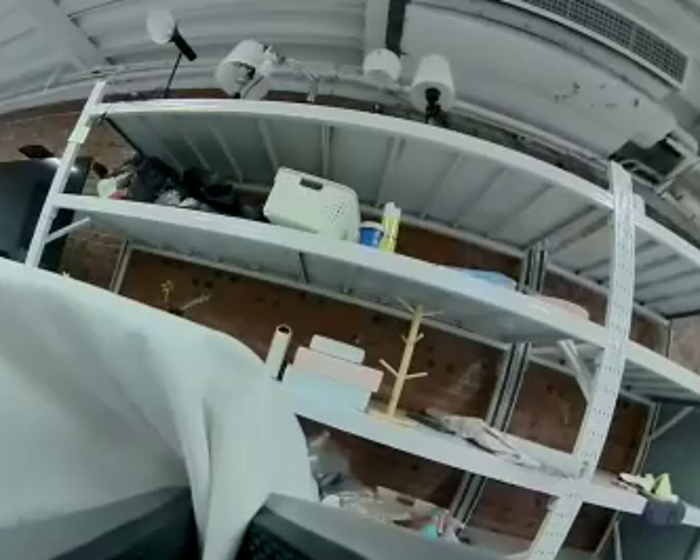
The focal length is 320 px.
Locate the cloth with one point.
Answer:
[57,390]

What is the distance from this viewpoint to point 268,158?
1280 mm

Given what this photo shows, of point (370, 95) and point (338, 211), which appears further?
point (370, 95)

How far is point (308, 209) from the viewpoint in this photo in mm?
889

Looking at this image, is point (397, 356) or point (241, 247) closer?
point (241, 247)

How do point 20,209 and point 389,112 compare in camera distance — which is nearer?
point 20,209

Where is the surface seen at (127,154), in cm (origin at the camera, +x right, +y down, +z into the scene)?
(-126.0, -83.0, 157.7)

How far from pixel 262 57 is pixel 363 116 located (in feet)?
1.389

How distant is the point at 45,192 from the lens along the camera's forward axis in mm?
1058

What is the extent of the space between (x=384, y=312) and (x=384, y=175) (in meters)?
0.576

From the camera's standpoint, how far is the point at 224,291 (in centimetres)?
143.8

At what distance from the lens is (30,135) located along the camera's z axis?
1.615 m

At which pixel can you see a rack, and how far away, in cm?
(437, 285), 86.9 cm

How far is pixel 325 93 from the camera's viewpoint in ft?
5.681

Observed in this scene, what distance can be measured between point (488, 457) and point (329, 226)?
0.723m

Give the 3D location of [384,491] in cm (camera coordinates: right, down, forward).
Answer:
(16.4, 69.6, 98.1)

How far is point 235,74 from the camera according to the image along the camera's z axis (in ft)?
3.598

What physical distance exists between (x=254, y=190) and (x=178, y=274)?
572 mm

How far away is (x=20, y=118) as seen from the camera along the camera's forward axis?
1.660m
